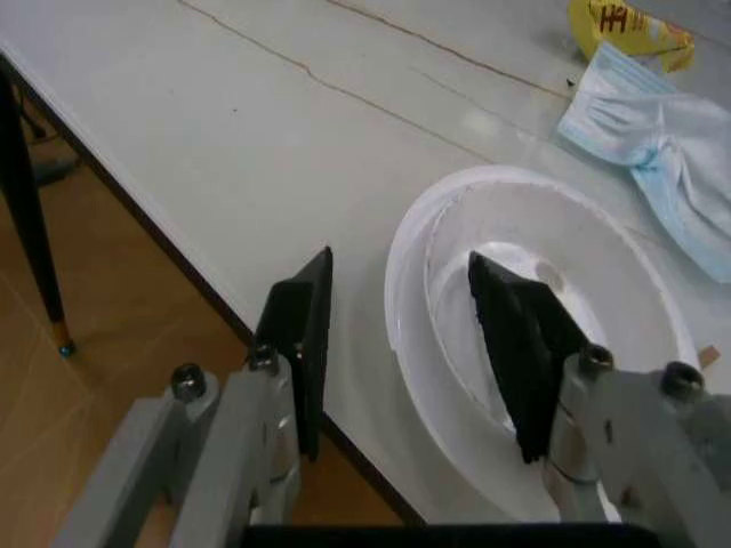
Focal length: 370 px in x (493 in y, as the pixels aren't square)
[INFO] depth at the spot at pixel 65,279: 37.9in
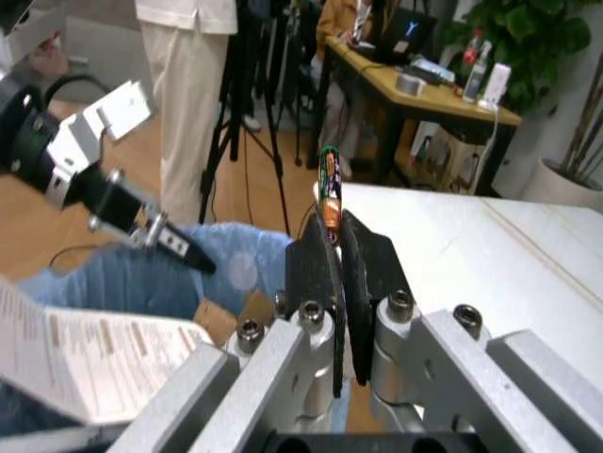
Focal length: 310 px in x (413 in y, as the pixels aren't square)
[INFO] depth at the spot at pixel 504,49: 82.5in
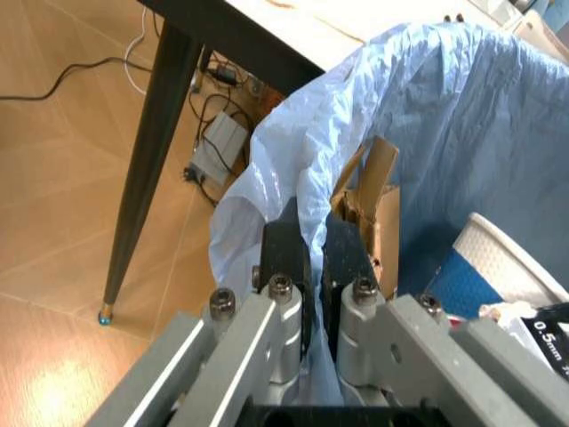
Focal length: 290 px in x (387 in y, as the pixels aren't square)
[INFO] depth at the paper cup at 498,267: 7.2in
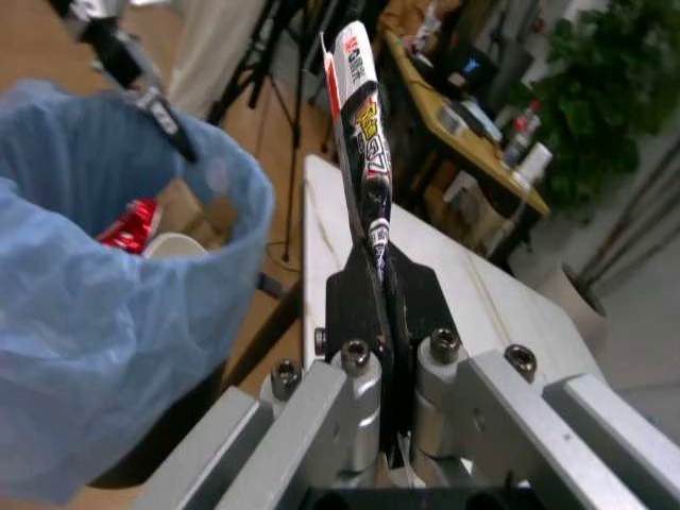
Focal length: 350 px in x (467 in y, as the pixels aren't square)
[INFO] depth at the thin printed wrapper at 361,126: 5.3in
